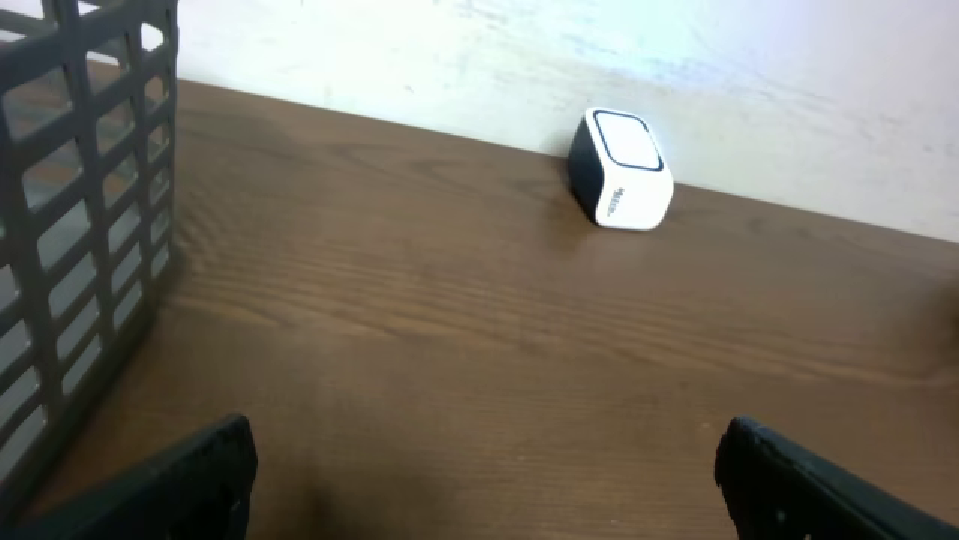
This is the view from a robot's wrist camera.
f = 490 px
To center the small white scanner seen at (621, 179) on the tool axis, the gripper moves 14 centimetres to the right and 6 centimetres down.
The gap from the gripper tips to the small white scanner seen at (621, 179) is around 43 centimetres.
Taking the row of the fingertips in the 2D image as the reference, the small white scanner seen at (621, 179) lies above it.
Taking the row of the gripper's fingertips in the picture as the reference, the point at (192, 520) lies below it.
